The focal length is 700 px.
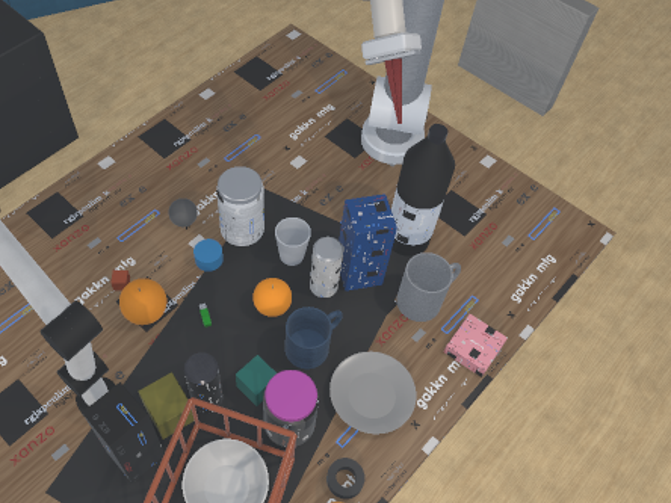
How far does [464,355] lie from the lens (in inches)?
48.65

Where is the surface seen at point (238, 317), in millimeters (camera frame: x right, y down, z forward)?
(-179, 122, 1270)

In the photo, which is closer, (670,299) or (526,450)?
(526,450)

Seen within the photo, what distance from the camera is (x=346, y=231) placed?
1.222 metres

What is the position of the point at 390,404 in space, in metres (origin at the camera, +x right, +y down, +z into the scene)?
(0.093, 0.259, 1.202)

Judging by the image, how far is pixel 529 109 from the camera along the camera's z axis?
2480mm

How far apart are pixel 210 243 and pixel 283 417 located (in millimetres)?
410

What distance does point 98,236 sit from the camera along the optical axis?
1.342 m

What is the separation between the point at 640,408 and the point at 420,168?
1128mm

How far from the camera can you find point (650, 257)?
217.4 centimetres

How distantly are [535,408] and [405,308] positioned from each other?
78.1 centimetres

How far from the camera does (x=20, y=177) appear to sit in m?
2.156

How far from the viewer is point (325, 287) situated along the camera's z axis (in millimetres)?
1271

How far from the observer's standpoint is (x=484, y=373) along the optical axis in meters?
1.252

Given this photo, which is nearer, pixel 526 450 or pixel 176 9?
pixel 526 450

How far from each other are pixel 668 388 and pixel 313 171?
3.855ft

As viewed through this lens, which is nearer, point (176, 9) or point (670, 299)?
point (670, 299)
